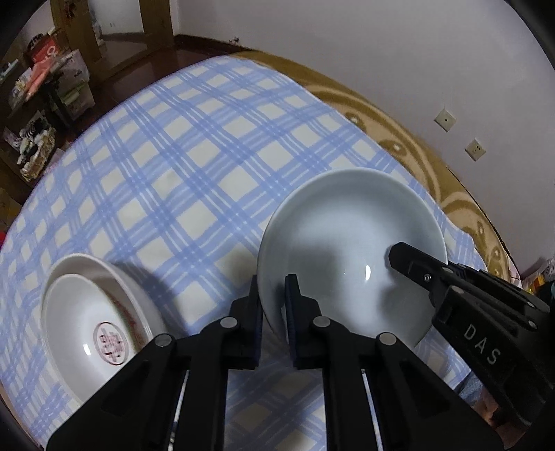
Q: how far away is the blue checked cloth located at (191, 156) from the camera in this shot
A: The photo places the blue checked cloth located at (191, 156) at a depth of 20.6 cm.
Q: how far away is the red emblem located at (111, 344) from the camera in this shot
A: The photo places the red emblem located at (111, 344) at a depth of 13.1 cm.
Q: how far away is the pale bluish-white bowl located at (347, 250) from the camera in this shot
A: The photo places the pale bluish-white bowl located at (347, 250) at a depth of 13.9 cm.
